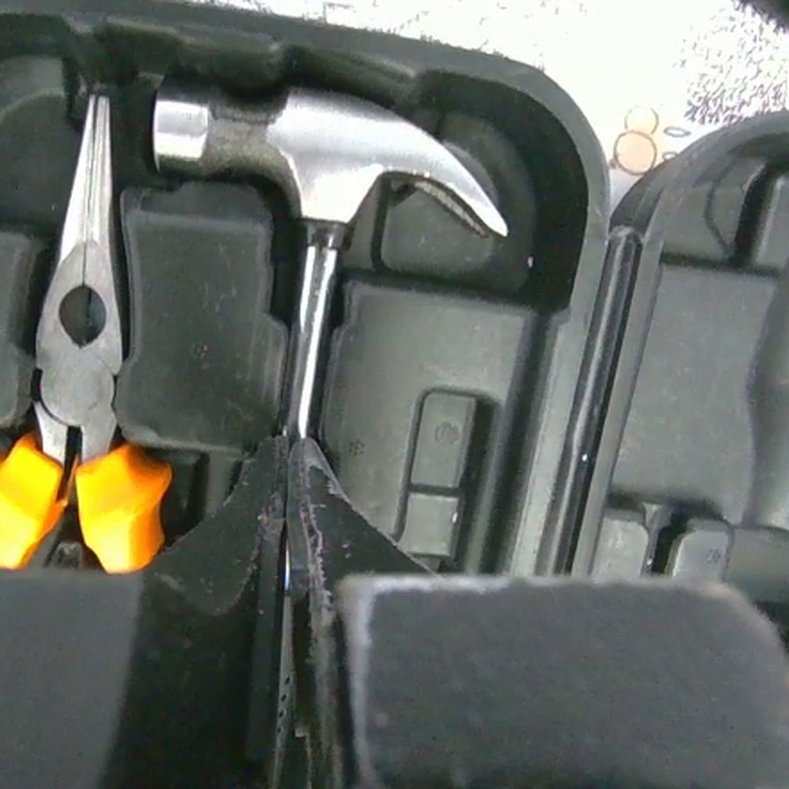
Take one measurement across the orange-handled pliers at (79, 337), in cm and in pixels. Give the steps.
Real size ≈ 8.4 cm
Opposite edges: (72, 500), (90, 97)
Size in pixels = √((90 - 72)² + (500 - 97)²) = 403 px
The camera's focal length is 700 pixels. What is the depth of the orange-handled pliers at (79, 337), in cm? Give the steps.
Distance = focal length · real size / size in pixels = 700 · 8.4 / 403 = 14.6 cm
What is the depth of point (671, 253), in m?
0.165
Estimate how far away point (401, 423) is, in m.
0.147
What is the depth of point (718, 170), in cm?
16.1
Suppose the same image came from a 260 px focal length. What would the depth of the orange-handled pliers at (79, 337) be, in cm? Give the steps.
Distance = focal length · real size / size in pixels = 260 · 8.4 / 403 = 5.4 cm
